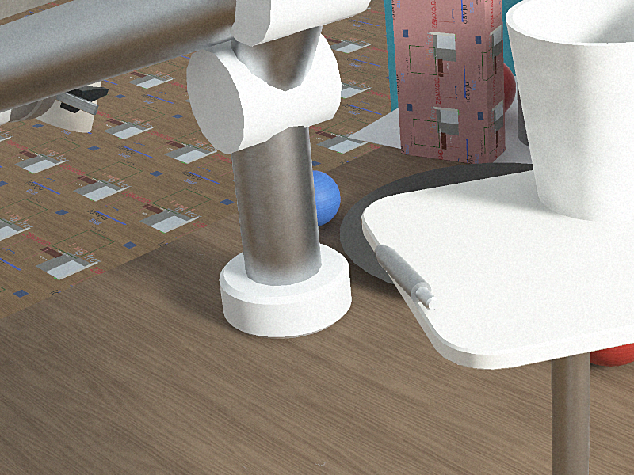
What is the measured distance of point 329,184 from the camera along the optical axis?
3.514ft

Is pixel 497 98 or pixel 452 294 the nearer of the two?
pixel 452 294

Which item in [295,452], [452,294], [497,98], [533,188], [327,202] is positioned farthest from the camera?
[497,98]

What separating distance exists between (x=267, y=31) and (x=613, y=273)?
35.1cm

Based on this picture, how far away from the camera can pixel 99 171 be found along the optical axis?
3286 mm

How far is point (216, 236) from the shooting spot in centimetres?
109.2

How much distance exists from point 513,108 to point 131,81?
273.8 centimetres

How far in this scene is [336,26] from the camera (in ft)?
13.881

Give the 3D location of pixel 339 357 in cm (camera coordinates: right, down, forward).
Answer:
(1.6, 8.5, 90.0)

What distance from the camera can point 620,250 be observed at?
0.515 m

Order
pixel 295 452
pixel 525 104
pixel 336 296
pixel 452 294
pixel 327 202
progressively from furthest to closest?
pixel 327 202
pixel 336 296
pixel 295 452
pixel 525 104
pixel 452 294

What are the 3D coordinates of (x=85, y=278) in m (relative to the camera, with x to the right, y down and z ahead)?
(-0.500, 0.088, 2.754)

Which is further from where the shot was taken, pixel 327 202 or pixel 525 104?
pixel 327 202

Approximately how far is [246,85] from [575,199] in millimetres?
352

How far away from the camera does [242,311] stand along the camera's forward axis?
928mm

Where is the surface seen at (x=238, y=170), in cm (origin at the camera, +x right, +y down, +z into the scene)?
(-5.6, -4.7, 90.2)

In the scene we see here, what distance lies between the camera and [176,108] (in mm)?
3660

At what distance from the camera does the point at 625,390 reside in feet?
2.734

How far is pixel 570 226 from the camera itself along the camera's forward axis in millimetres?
538

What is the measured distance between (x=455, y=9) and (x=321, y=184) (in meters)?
0.204

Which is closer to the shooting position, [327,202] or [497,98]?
[327,202]

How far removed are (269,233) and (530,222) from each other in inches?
15.24

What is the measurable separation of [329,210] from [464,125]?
0.581 feet
